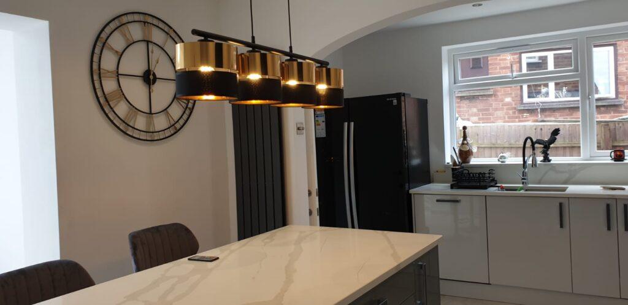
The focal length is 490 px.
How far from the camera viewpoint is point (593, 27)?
13.5ft

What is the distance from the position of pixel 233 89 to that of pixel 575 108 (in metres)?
3.78

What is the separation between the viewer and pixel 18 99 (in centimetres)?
290

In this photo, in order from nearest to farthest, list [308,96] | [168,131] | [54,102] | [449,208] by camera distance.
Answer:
[308,96] → [54,102] → [168,131] → [449,208]

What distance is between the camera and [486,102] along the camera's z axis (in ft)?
15.5

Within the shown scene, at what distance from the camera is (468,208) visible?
399 cm

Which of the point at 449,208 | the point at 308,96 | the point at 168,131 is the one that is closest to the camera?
the point at 308,96

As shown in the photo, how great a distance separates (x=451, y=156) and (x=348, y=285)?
10.7 ft

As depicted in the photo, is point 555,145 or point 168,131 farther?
point 555,145

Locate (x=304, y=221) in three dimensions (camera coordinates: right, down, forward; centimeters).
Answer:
(-7, 52, 367)

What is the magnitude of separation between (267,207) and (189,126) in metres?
0.83

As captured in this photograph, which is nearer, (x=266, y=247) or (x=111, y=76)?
(x=266, y=247)

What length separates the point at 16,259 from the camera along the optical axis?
3.11 metres

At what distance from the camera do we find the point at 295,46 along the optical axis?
3521 millimetres

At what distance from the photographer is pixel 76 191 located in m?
2.80

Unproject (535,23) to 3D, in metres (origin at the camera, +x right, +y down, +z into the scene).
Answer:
(1.96, -1.14, 4.32)

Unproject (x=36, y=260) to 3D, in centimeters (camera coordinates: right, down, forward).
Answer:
(-165, 64, 290)

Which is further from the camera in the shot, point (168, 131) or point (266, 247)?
point (168, 131)

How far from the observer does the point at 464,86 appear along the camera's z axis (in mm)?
4801

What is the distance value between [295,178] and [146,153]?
3.46ft

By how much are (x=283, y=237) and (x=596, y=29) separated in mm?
3403

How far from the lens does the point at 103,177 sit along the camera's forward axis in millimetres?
2955

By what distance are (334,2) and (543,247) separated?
2.39 metres
